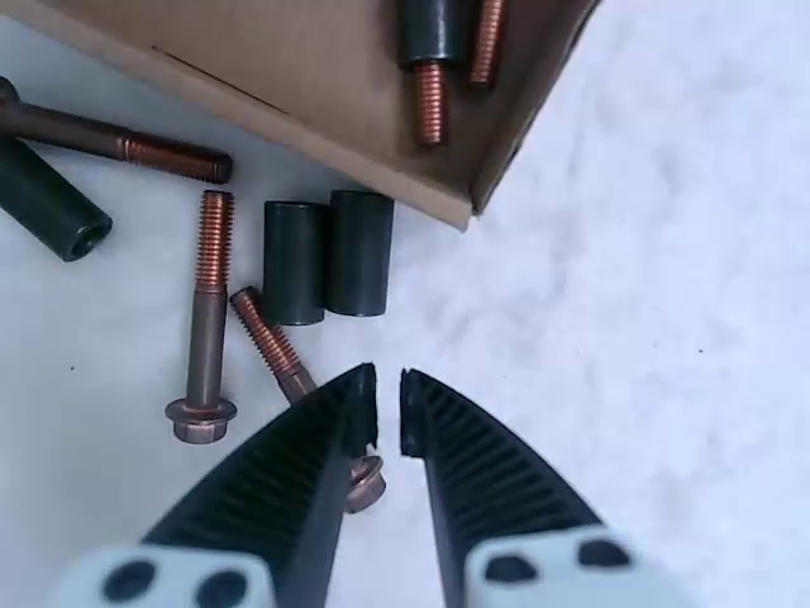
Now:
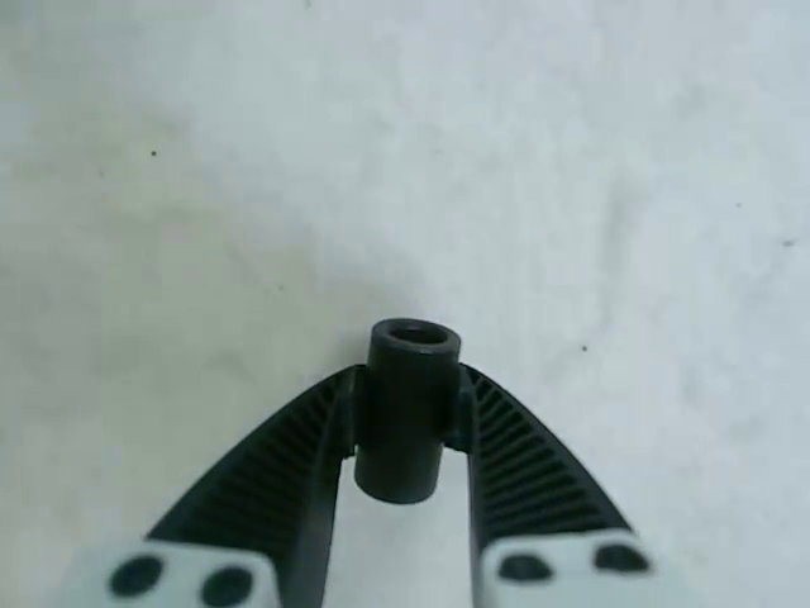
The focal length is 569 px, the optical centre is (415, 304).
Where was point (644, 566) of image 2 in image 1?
on the gripper
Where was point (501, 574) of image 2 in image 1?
on the gripper
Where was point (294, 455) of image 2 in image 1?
on the gripper
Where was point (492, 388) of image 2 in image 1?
on the gripper
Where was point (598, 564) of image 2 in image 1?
on the gripper
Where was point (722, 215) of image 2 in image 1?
out of view
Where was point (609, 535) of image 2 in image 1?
on the gripper
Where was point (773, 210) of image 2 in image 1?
out of view
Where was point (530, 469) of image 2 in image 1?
on the gripper
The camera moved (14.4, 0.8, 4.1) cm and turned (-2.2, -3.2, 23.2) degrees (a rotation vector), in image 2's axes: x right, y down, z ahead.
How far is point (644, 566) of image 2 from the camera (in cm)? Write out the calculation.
Match in image 1: it moves with the camera, so can't triangulate
Estimated depth ~ 7.6 cm
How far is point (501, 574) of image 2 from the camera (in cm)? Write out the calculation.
Match in image 1: it moves with the camera, so can't triangulate
Estimated depth ~ 7.5 cm
